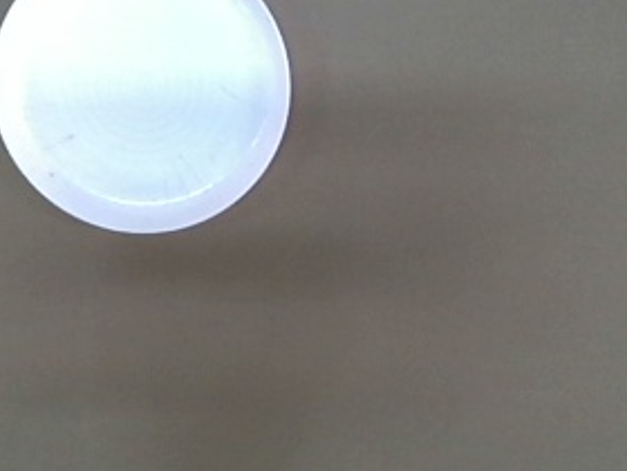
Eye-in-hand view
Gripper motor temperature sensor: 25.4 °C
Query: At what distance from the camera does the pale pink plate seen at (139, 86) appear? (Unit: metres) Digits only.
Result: 0.539
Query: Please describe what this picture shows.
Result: The picture shows a pale, round, plate-like object, partly cut off at the upper left, on a plain brownish-grey surface.
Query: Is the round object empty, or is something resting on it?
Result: The round object is empty.
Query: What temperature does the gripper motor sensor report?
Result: 25.4 °C
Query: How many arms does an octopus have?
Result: Eight arms
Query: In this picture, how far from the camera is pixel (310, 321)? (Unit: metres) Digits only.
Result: 0.604
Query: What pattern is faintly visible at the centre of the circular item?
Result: Faint concentric rings
